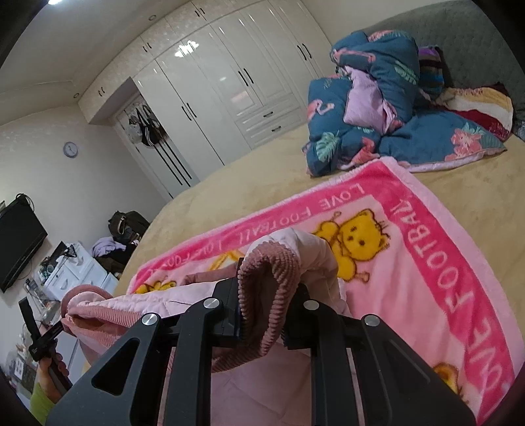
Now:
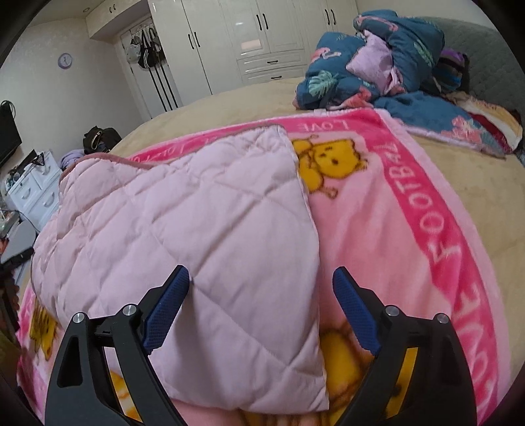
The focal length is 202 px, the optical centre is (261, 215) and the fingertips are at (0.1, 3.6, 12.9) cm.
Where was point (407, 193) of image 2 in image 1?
[425, 256]
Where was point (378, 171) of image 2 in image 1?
[399, 242]
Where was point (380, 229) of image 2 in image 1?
[406, 300]
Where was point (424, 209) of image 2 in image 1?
[440, 267]
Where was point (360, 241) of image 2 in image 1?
[391, 316]
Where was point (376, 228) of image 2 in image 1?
[403, 301]
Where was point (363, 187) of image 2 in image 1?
[389, 265]
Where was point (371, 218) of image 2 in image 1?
[399, 293]
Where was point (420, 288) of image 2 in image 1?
[439, 339]
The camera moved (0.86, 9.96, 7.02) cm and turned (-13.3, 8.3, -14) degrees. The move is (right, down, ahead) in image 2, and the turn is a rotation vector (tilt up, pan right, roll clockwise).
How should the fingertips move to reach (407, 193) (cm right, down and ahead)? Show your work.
Match in image 1: (425, 256)
Lens distortion: too large to triangulate
Depth by eye ≈ 24.1 cm
Right of the camera ≈ 21.8 cm
Down from the camera ≈ -3.3 cm
From the fingertips = (right, down, depth) − fingertips = (21.8, -3.3, 24.1) − (0.1, 3.6, 12.9) = (21.7, -6.9, 11.2) cm
Between the fingers? no
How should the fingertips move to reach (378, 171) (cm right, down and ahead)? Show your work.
Match in image 1: (399, 242)
Lens distortion: too large to triangulate
Depth by eye ≈ 27.6 cm
Right of the camera ≈ 18.6 cm
Down from the camera ≈ -7.0 cm
From the fingertips = (right, down, depth) − fingertips = (18.6, -7.0, 27.6) − (0.1, 3.6, 12.9) = (18.5, -10.6, 14.7) cm
Between the fingers? no
